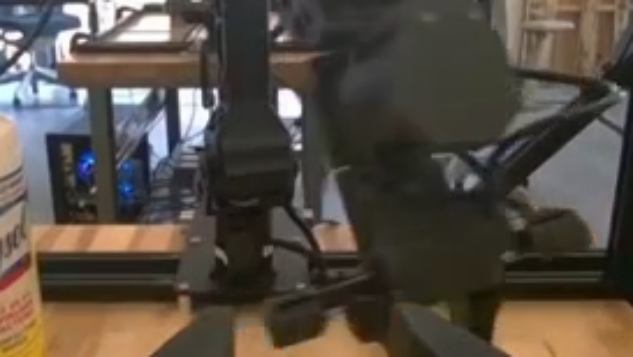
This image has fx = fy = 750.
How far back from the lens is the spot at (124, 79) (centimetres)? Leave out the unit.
192.5

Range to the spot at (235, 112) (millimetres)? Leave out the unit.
653

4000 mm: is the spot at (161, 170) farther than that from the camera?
no

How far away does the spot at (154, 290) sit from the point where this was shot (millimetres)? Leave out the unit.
707

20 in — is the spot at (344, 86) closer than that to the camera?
yes

